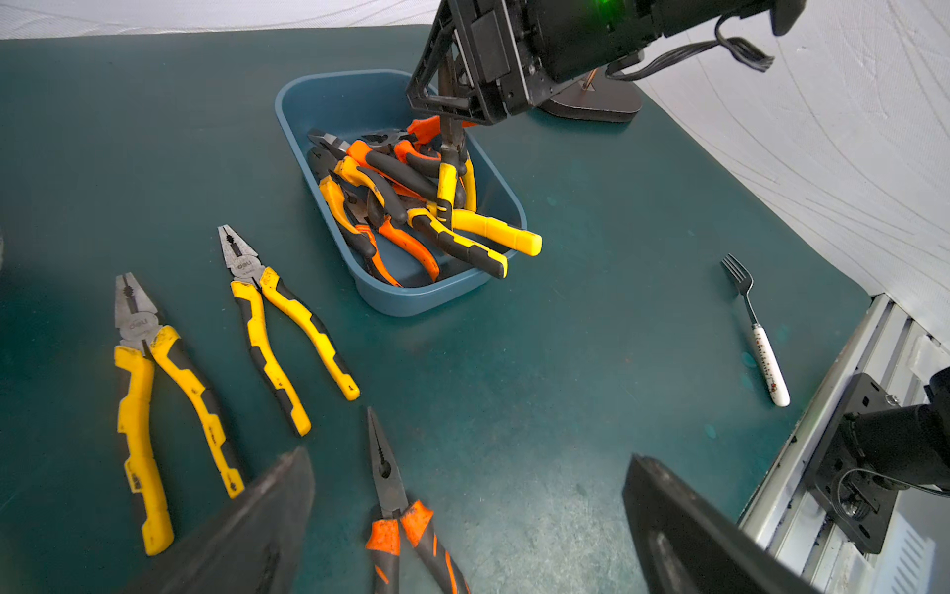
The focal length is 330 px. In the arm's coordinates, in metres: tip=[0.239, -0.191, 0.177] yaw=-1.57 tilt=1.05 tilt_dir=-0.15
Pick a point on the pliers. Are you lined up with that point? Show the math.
Pliers: at (413, 516)
Where the gripper would land, going straight down: (409, 496)
Gap right in the picture ≈ 0.003 m
Gap up in the picture ≈ -0.011 m
Picture right, in the arm's axes = (cos(yaw), sin(yaw)) = (cos(-1.57), sin(-1.57)) = (0.001, -1.000)
Picture up, in the arm's axes = (-sin(yaw), cos(yaw)) = (1.000, 0.001)
Move = gap right · picture right + gap up · picture up = 0.003 · (0.001, -1.000) + (-0.011) · (1.000, 0.001) = (-0.011, -0.003) m
New position = tip + move = (0.239, -0.191) + (-0.011, -0.003) = (0.228, -0.194) m
Length of the move = √((-0.011)² + (-0.003)²) = 0.011 m
Lined up (within 0.02 m)? 0.011 < 0.02, so yes
